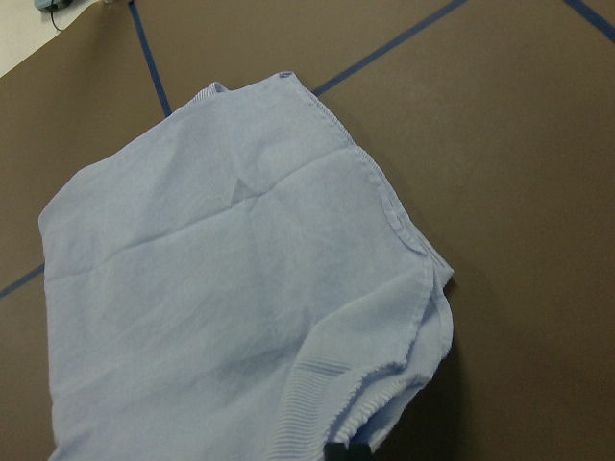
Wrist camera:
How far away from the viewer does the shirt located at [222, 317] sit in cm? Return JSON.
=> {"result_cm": 37.7}
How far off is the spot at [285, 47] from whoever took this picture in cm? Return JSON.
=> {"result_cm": 50.0}
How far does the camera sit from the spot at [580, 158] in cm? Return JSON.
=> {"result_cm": 34.0}
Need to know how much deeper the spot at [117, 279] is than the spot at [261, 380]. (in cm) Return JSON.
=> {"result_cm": 9.6}
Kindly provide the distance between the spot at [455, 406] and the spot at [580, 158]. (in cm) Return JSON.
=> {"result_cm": 20.9}
